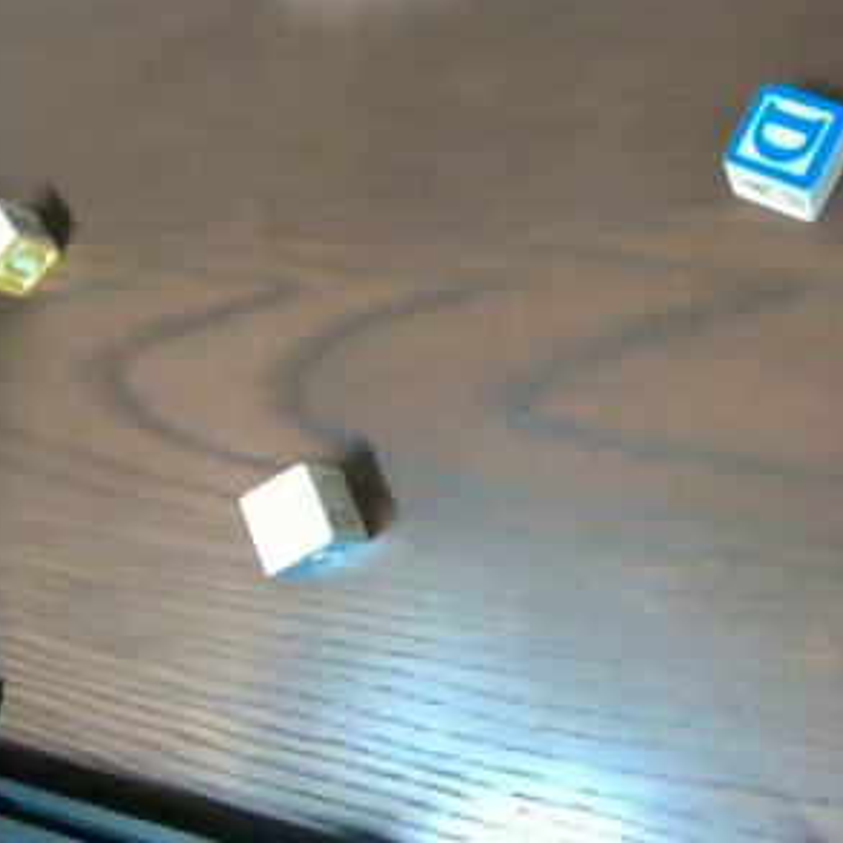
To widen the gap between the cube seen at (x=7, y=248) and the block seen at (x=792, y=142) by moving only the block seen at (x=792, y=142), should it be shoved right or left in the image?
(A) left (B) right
B
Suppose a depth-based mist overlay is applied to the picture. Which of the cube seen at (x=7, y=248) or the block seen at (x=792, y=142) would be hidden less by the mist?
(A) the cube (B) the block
B
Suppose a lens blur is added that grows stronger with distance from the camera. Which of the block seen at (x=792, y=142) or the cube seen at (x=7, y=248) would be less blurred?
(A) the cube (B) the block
B
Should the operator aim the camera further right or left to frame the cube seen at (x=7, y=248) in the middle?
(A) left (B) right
A
